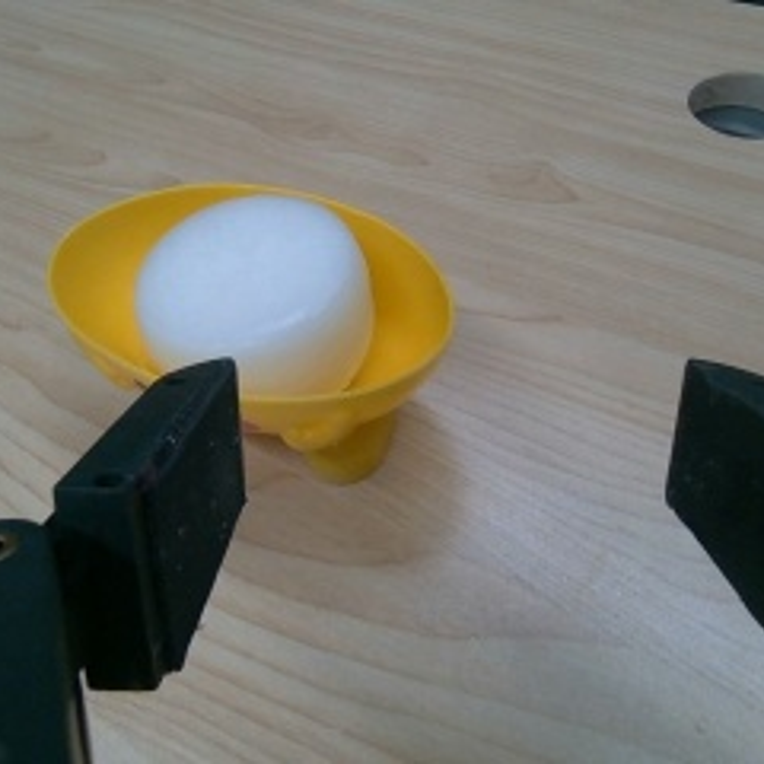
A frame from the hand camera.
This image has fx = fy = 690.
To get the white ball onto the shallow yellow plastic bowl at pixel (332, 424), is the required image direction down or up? down
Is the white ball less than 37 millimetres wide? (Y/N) N
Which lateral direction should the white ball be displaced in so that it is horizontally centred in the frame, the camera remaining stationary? right
